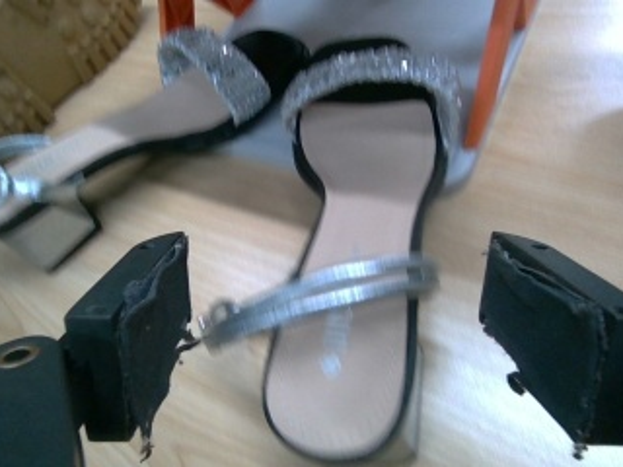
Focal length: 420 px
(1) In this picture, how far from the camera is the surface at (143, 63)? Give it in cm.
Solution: 39.9
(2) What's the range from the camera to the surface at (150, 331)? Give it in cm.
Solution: 7.7
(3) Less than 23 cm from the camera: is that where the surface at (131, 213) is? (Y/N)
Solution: N
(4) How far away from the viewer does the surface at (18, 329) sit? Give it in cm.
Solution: 25.9
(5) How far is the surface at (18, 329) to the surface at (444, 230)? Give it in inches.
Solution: 10.4
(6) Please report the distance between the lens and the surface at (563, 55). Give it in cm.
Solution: 26.9
